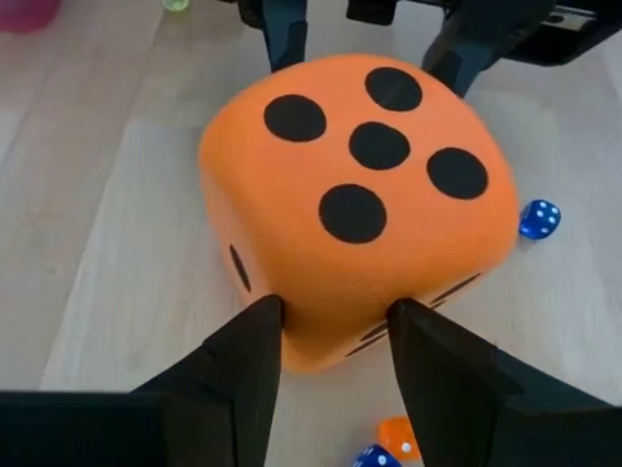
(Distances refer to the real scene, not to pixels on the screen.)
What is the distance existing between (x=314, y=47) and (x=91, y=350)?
0.216m

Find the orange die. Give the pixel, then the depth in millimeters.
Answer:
(446, 227), 114 millimeters

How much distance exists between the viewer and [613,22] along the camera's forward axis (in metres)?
0.160

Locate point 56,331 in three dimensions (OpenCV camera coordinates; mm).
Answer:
(-110, 42, 175)

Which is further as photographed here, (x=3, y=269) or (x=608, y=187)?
(x=608, y=187)

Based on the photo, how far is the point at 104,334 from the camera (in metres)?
0.177

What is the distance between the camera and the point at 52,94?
22.9 cm

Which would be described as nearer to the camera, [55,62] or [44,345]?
[44,345]

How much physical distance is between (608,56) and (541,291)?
0.663 feet

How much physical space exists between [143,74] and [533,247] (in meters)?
0.241

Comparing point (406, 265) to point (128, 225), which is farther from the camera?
point (128, 225)

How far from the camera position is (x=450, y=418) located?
0.074 meters

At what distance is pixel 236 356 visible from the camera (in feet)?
0.229

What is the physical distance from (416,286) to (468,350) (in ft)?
0.120

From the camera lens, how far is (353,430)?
0.576 feet

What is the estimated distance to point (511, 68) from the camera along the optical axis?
286 millimetres

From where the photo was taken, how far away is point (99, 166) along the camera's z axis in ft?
0.697

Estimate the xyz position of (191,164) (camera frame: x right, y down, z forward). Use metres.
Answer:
(-0.064, -0.037, 0.221)
